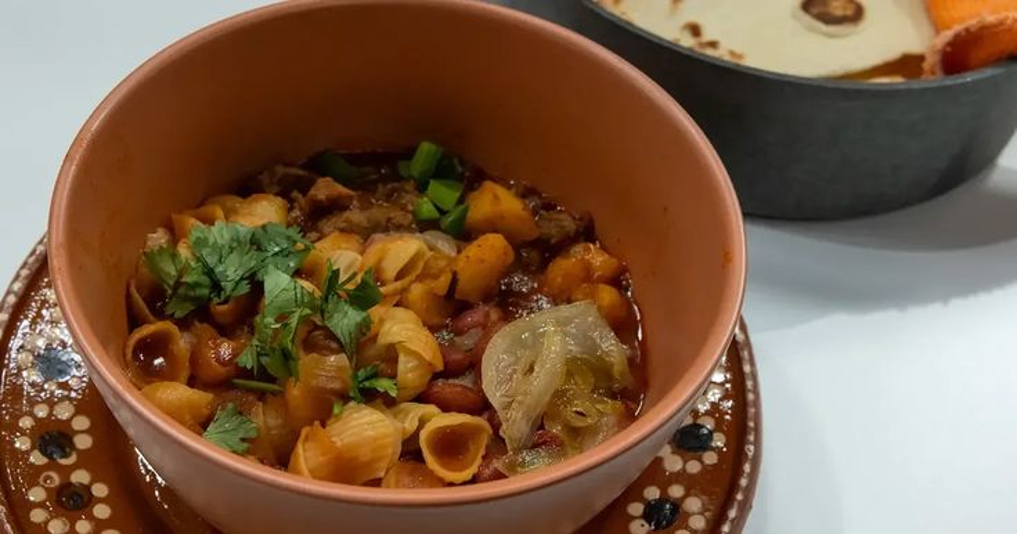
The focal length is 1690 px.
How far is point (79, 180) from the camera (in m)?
0.377
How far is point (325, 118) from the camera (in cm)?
45.5
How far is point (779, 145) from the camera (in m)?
0.476
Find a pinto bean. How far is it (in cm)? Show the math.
Position in the image: (454, 397)
Opposite edges: (422, 392), (486, 404)
Apparent size = √((486 - 422)² + (404 - 392)²) = 65 px
Real size ≈ 1.5 cm
Depth = focal length × real size / apparent size = 1690 × 1.5 / 65 = 39.0 cm
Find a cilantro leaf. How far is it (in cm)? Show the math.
Position in the image: (226, 263)
Opposite edges: (159, 281), (307, 241)
Apparent size = √((307 - 159)² + (281 - 241)²) = 153 px
Real size ≈ 3.7 cm
Depth = focal length × real size / apparent size = 1690 × 3.7 / 153 = 40.9 cm
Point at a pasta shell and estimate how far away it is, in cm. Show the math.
Position in the image: (349, 447)
Opposite edges: (291, 462), (400, 433)
Apparent size = √((400 - 291)² + (462 - 433)²) = 113 px
Real size ≈ 2.5 cm
Depth = focal length × real size / apparent size = 1690 × 2.5 / 113 = 37.4 cm
